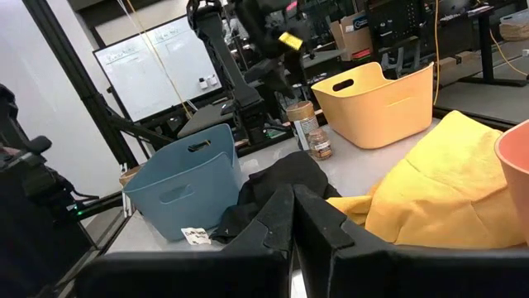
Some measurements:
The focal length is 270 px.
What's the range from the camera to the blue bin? 46.9 centimeters.
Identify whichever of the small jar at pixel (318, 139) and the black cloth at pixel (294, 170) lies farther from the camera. The small jar.
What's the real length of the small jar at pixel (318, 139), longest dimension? 6.4 centimeters.
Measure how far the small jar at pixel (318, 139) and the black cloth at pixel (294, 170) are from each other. 14.6 centimeters.
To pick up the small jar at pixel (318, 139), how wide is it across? 4.5 centimeters.
